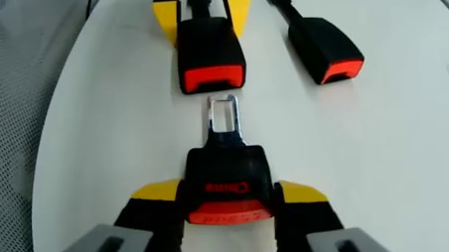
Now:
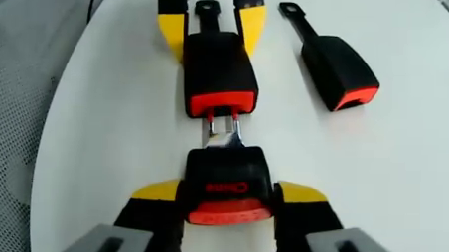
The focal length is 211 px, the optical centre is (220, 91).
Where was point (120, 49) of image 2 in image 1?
[118, 39]
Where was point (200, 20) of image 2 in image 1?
[192, 9]
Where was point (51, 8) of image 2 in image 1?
[51, 6]
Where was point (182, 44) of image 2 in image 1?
[175, 28]
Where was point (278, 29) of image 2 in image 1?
[266, 15]
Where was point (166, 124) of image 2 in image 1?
[162, 102]
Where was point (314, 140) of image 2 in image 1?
[304, 111]
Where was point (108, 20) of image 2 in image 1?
[106, 16]
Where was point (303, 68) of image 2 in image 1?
[290, 48]
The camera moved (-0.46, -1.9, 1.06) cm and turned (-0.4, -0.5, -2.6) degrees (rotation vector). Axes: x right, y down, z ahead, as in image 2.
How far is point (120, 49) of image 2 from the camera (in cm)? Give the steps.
Same point in image 1: (118, 39)
Lens distortion: too large to triangulate
Depth ~ 19.3 cm
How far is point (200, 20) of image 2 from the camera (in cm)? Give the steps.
Same point in image 1: (192, 9)
Lens distortion: too large to triangulate
Depth ~ 21.4 cm
